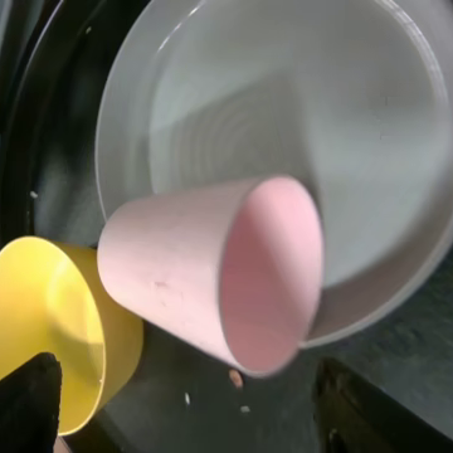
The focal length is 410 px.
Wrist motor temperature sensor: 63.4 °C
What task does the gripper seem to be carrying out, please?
It seems to be handling or tidying dishes, though the exact task isn't certain from this one photo.

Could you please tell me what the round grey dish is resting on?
The round grey dish is resting on a dark surface that has a few small crumbs on it.

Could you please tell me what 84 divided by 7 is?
84 divided by 7 is 12.

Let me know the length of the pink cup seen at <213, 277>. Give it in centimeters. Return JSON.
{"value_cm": 10.0}

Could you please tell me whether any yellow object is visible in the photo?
Yes, there is a yellow cup at the left of the photo.

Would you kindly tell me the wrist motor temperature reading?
63.4 °C

